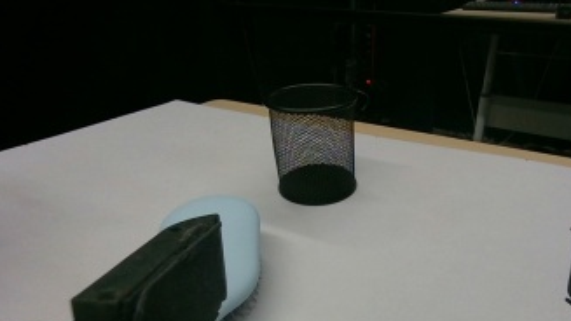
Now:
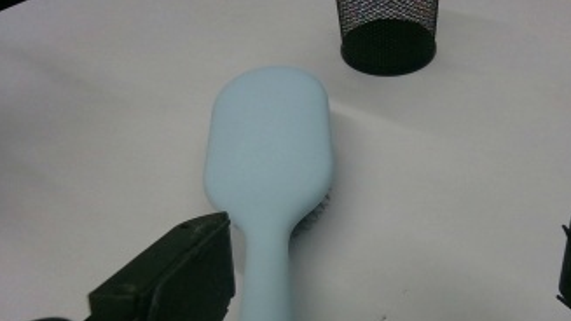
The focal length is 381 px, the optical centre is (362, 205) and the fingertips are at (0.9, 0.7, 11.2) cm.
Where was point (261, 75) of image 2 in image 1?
[204, 201]
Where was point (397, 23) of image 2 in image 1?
[325, 167]
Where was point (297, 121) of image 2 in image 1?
[230, 234]
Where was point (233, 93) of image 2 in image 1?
[178, 213]
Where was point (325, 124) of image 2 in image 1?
[256, 238]
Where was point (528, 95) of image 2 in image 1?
[429, 216]
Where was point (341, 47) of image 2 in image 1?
[278, 185]
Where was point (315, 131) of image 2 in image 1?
[245, 242]
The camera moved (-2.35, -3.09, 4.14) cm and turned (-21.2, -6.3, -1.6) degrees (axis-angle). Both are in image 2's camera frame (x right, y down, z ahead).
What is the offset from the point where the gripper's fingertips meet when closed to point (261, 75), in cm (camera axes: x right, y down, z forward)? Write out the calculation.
In image 1: (204, 201)
Lens distortion: small
Corrected for the turn = (204, 201) rotated by (21.2, 6.3, 1.6) degrees = (244, 52)
Parallax in y = 52 − 75 = -23 px
Pixels from centre = 52 − 205 = -153 px
Depth = (focal length × move down − pixels from centre × move ahead) / parallax = (381 × (-3.09) − (-153) × 4.14) / (-23) = (-1177.29 − (-633.42)) / (-23) = -543.87 / (-23) = 23.6 cm
Right of the camera = (x − centre x) × depth / focal length = (261 − 362) × 23.6 / 381 = -6.3 cm
Down from the camera = (y − centre y) × depth / focal length = (75 − 205) × 23.6 / 381 = -8.1 cm
Offset = (right, down, depth) − fingertips = (-6.3, -8.1, 23.6) − (0.9, 0.7, 11.2) = (-7.2, -8.8, 12.4) cm
Is that point where the fingertips would close? no
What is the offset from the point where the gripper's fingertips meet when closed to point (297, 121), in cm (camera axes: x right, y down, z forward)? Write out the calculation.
In image 1: (230, 234)
Lens distortion: small
Corrected for the turn = (230, 234) rotated by (21.2, 6.3, 1.6) degrees = (272, 88)
Parallax in y = 88 − 121 = -33 px
Pixels from centre = 88 − 205 = -117 px
Depth = (focal length × move down − pixels from centre × move ahead) / parallax = (381 × (-3.09) − (-117) × 4.14) / (-33) = (-1177.29 − (-484.38)) / (-33) = -692.91 / (-33) = 21.0 cm
Right of the camera = (x − centre x) × depth / focal length = (297 − 362) × 21.0 / 381 = -3.6 cm
Down from the camera = (y − centre y) × depth / focal length = (121 − 205) × 21.0 / 381 = -4.6 cm
Offset = (right, down, depth) − fingertips = (-3.6, -4.6, 21.0) − (0.9, 0.7, 11.2) = (-4.5, -5.3, 9.8) cm
Is that point where the fingertips would close? no
